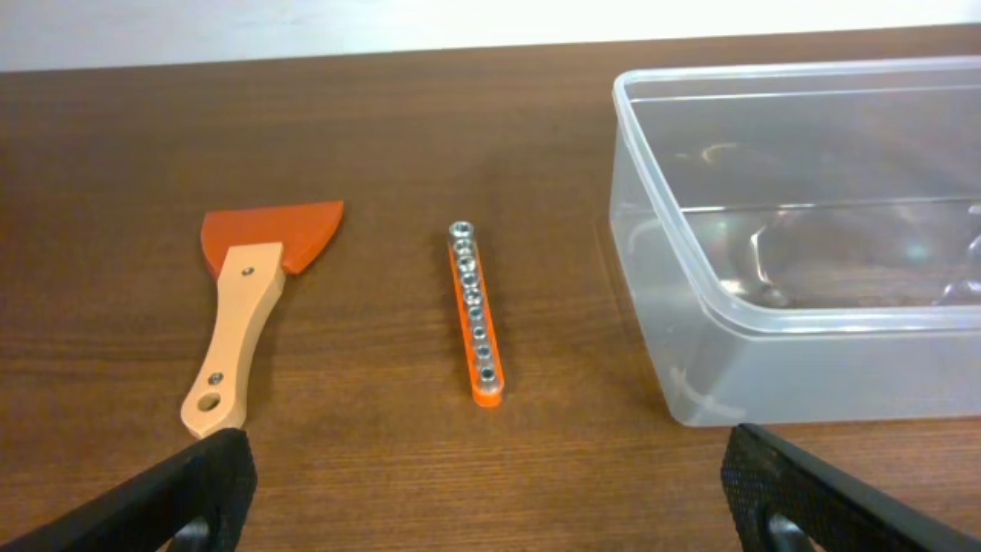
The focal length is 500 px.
Operator: Which gripper side, left or right, should face the pale wooden handle for a sideways push, as the camera sees it?
Robot: left
Operator: Laying a cloth over one half of the frame, right or left, which half leaves the pale wooden handle covered?
Robot: left
